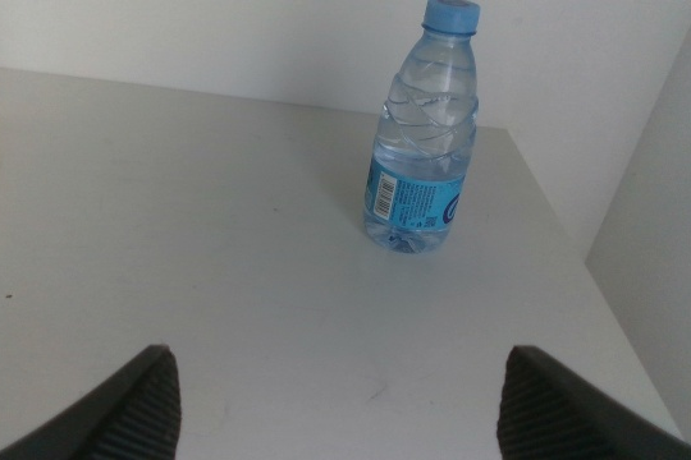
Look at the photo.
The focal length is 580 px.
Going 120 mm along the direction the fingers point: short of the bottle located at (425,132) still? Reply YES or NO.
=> YES
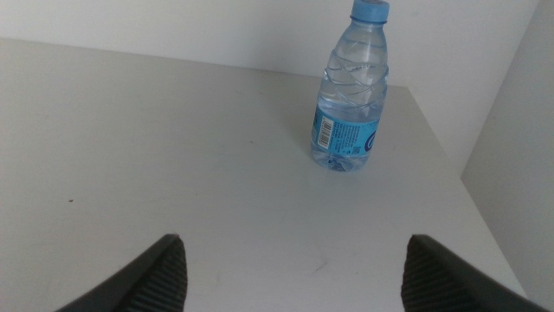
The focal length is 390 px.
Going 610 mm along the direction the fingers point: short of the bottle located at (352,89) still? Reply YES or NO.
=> NO
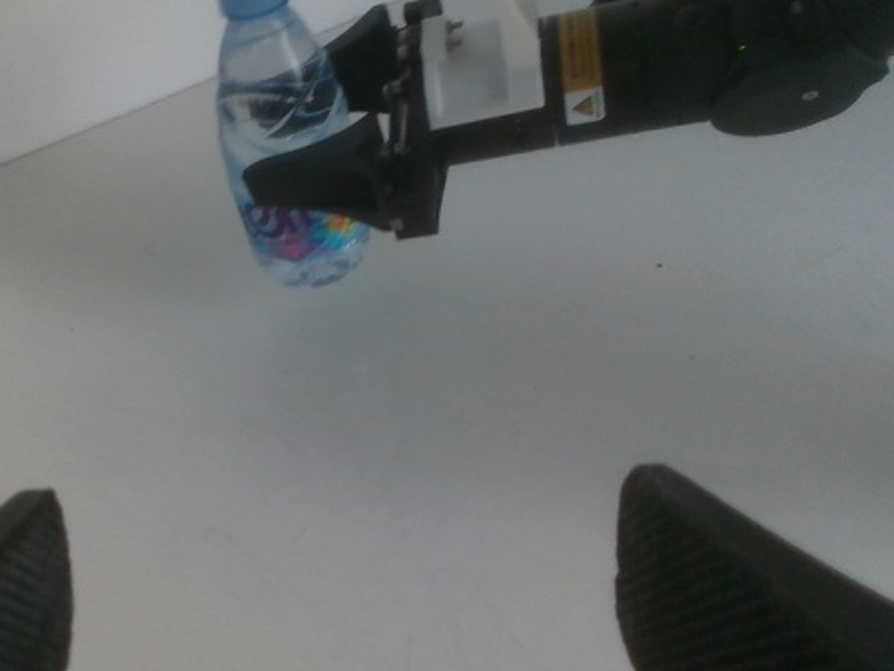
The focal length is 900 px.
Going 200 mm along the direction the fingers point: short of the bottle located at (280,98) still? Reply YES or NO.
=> YES
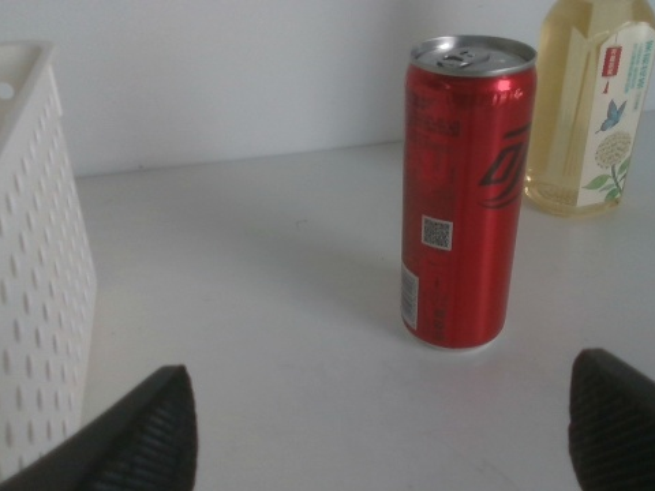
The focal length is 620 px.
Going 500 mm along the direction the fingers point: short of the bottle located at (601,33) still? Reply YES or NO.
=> NO
